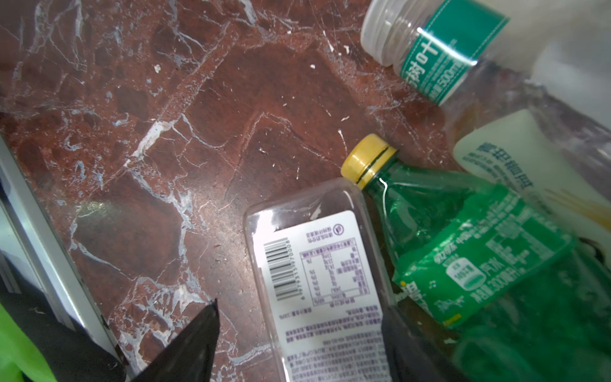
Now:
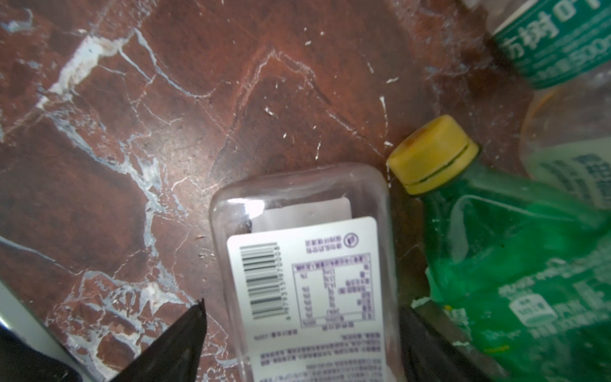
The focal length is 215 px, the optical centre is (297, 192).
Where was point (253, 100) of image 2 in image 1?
[251, 144]
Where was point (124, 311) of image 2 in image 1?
[161, 311]
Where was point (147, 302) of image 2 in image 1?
[178, 302]
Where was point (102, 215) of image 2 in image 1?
[153, 233]
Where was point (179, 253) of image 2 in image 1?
[202, 259]
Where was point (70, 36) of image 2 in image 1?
[146, 123]
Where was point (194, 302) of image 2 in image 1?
[210, 301]
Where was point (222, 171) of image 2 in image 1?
[232, 194]
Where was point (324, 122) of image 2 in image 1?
[300, 153]
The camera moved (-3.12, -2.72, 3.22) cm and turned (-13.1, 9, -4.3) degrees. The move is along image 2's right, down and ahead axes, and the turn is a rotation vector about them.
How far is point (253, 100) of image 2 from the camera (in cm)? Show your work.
Same point in image 1: (251, 144)
Lens distortion: small
Without the rotation = (251, 144) rotated by (13.1, -9, 4.3) degrees = (215, 79)
Shift in x = 215 - 253 = -38 px
Pixels from centre = 215 - 297 = -82 px
Depth = (focal length * move right - pixels from centre * move ahead) / shift = (215 * (-3.12) - (-82) * 3.22) / (-38) = (-670.8 - (-264.04)) / (-38) = -406.76 / (-38) = 10.7 cm
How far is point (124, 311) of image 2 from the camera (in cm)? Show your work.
Same point in image 1: (161, 311)
Lens distortion: small, but non-square pixels can throw off triangulation
Depth by eye ≈ 12.5 cm
